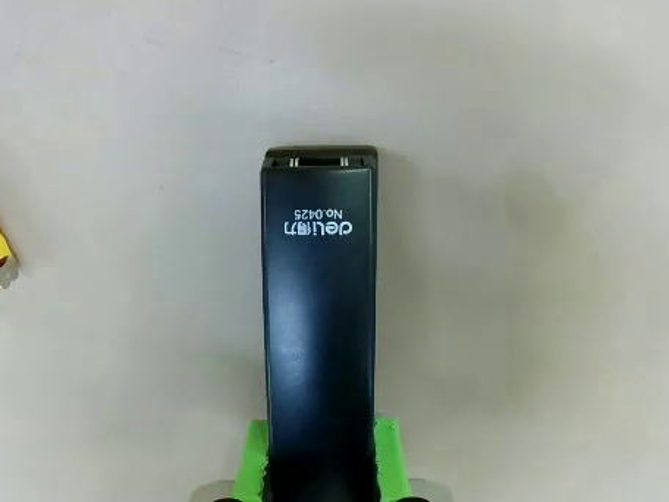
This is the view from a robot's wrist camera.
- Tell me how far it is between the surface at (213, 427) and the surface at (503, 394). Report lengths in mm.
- I'd say 111 millimeters.
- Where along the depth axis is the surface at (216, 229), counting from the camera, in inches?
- 6.7 inches, roughly.
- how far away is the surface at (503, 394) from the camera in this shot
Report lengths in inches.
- About 7.0 inches.
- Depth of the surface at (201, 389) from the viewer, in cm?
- 19.0 centimeters.
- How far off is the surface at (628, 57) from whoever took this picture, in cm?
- The depth is 13.8 centimeters.
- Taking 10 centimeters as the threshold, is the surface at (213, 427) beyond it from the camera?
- yep
